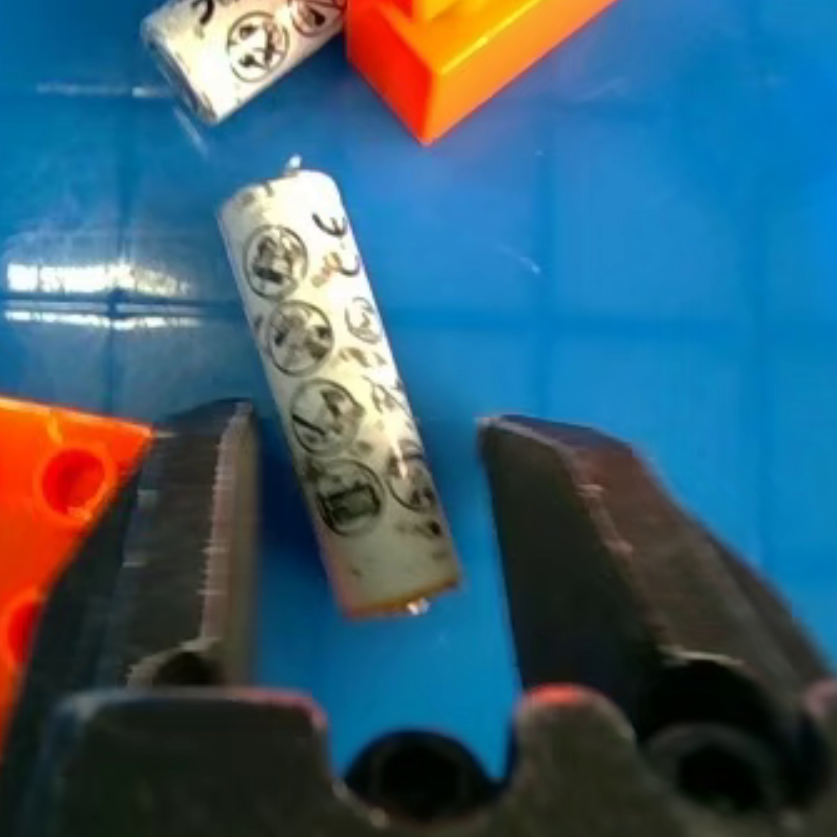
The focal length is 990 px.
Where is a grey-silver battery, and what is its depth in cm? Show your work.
Position in the image: (336, 433)
Edges: (269, 181), (409, 611)
Size in the image = sqrt((409 - 269)^2 + (611 - 181)^2) = 452 px
Physical size ≈ 4.9 cm
Depth = focal length * physical size / size in the image = 990 * 4.9 / 452 = 10.7 cm
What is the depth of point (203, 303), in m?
0.122
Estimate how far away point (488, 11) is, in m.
0.107
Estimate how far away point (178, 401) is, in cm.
12.1
